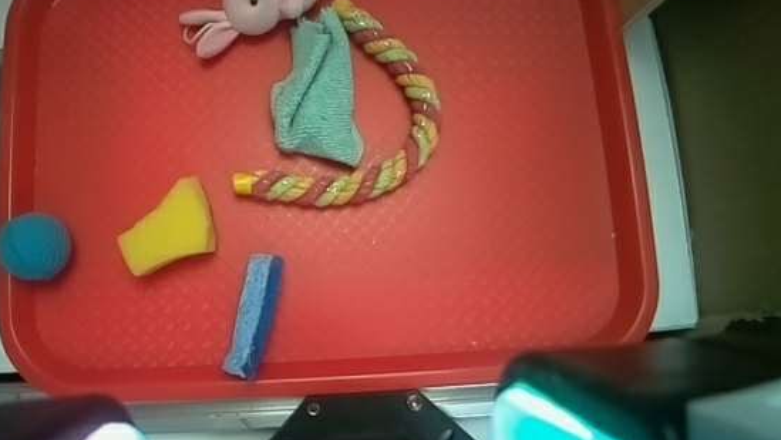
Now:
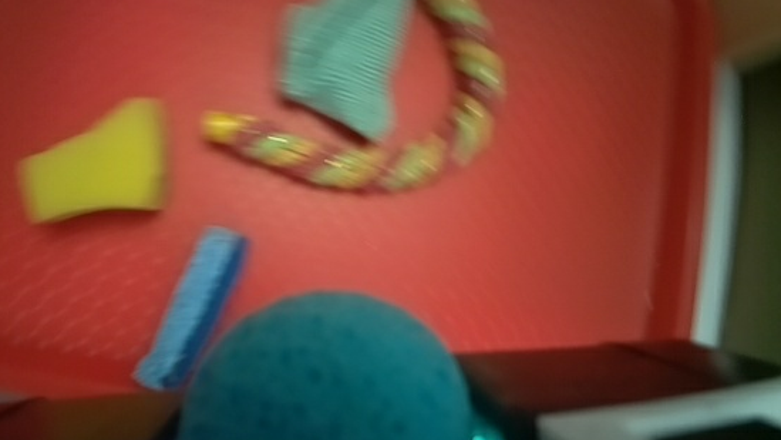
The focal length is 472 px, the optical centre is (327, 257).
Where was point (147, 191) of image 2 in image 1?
[206, 240]
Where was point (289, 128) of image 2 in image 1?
[292, 172]
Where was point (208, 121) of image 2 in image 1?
[234, 181]
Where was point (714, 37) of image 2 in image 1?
[613, 3]
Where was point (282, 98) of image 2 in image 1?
[281, 152]
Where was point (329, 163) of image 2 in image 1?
[327, 189]
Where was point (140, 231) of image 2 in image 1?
[204, 269]
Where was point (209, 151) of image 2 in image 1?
[240, 202]
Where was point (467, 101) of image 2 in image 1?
[415, 117]
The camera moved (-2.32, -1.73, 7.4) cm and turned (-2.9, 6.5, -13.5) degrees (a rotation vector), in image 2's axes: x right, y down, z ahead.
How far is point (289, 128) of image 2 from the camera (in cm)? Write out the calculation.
In image 1: (292, 172)
Lens distortion: small
Without the rotation = (292, 172) rotated by (2.9, -6.5, 13.5) degrees = (262, 134)
Parallax in x = 262 - 289 = -27 px
Pixels from centre = 262 - 327 = -65 px
Depth = (focal length * move right - pixels from centre * move ahead) / parallax = (472 * (-2.32) - (-65) * 7.4) / (-27) = (-1095.04 - (-481)) / (-27) = -614.04 / (-27) = 22.7 cm
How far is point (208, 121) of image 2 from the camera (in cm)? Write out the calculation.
In image 1: (234, 181)
Lens distortion: small
Without the rotation = (234, 181) rotated by (2.9, -6.5, 13.5) degrees = (200, 127)
Parallax in x = 200 - 208 = -8 px, too small to triangulate
Depth by eye: about 20.2 cm
